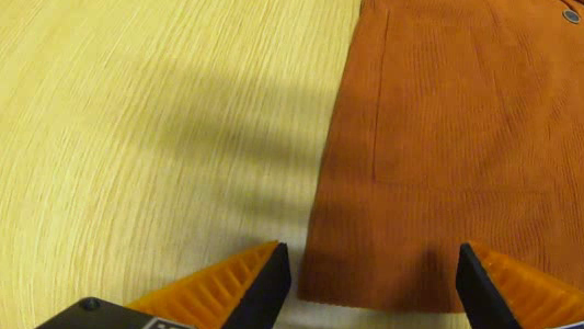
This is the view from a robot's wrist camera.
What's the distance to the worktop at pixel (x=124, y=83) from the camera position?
about 18.3 centimeters
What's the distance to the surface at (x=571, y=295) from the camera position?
about 8.3 centimeters
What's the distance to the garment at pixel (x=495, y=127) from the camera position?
about 18.4 centimeters
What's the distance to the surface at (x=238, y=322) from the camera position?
about 10.0 centimeters
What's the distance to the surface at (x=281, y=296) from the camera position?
about 13.9 centimeters
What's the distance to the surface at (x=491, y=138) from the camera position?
about 18.2 centimeters
